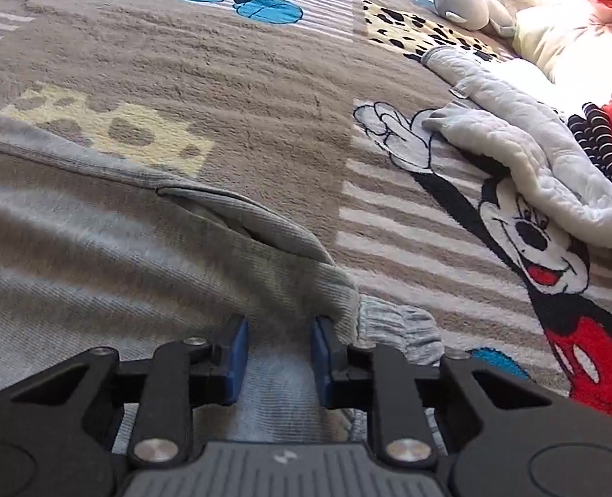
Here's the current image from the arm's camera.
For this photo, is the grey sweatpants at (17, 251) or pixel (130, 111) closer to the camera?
The grey sweatpants at (17, 251)
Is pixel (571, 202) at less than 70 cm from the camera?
Yep
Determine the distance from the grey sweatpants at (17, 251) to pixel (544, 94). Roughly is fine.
Approx. 55 cm
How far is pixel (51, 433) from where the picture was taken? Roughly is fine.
Approx. 5 cm
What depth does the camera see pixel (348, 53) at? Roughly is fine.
Approx. 41 cm
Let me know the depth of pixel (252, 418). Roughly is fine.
Approx. 13 cm
